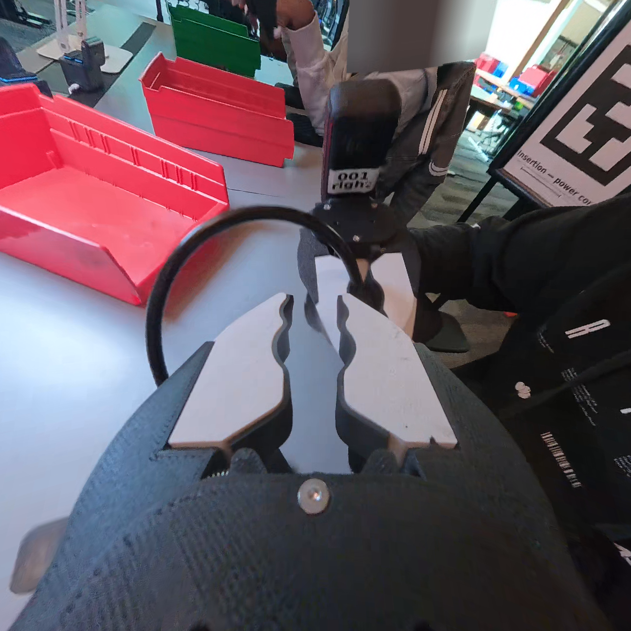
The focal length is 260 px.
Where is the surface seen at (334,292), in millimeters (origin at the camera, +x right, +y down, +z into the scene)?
(13, -17, 187)

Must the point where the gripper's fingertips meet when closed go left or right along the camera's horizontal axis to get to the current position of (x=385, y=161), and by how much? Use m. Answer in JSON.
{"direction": "right", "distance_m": 0.243}

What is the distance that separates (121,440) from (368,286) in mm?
169

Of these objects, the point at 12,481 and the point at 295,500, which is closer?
the point at 295,500

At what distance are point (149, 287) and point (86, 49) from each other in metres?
0.621

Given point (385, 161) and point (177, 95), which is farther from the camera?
point (385, 161)

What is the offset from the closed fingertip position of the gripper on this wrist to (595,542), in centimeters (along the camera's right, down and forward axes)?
(24.2, 20.5, 8.5)

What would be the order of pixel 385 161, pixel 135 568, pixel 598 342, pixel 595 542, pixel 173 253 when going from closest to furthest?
pixel 135 568 → pixel 173 253 → pixel 595 542 → pixel 598 342 → pixel 385 161

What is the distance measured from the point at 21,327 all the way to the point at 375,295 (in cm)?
36.0

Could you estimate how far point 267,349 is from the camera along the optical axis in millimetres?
91

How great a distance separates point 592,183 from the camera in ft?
1.646

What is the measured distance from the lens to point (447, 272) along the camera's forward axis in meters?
0.411

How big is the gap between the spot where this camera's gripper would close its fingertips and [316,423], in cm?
20.5

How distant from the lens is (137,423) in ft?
0.218

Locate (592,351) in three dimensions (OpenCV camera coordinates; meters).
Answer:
(0.279, 0.036, 0.267)

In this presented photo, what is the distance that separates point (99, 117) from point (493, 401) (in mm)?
662

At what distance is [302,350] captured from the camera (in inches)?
13.86

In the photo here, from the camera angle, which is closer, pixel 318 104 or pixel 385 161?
pixel 318 104

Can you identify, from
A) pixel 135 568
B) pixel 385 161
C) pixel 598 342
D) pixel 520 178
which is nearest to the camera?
pixel 135 568

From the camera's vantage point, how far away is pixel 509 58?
12.482 ft

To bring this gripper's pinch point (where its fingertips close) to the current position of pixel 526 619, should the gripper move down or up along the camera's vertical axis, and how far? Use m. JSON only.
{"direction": "down", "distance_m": 0.052}

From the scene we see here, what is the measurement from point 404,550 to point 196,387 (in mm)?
62

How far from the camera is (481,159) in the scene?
13.086ft

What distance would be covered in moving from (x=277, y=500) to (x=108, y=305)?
360 mm

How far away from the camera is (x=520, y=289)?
0.362 meters

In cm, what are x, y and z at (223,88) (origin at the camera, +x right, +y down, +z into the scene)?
(-22.3, -55.3, 64.4)

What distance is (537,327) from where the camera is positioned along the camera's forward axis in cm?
33.0
